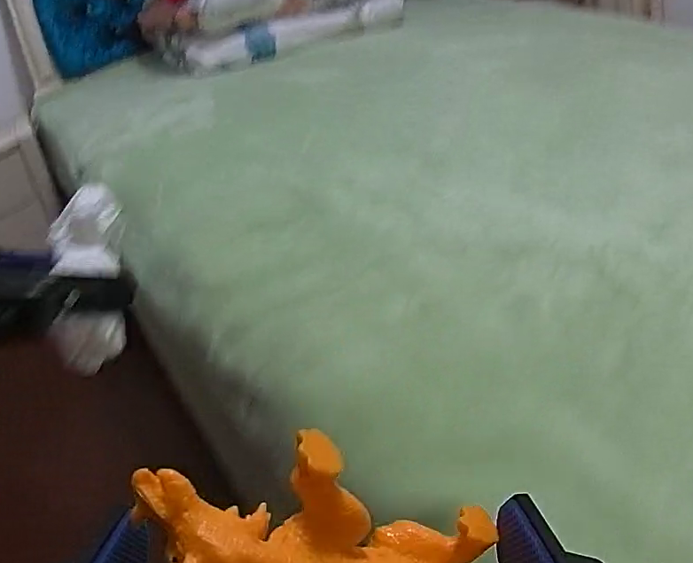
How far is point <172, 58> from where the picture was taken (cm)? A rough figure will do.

143

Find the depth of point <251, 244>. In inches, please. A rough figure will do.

16

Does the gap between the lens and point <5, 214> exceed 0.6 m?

yes

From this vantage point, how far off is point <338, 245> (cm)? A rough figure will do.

39

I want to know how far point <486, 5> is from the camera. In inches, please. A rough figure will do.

69

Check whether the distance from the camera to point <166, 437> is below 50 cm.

no

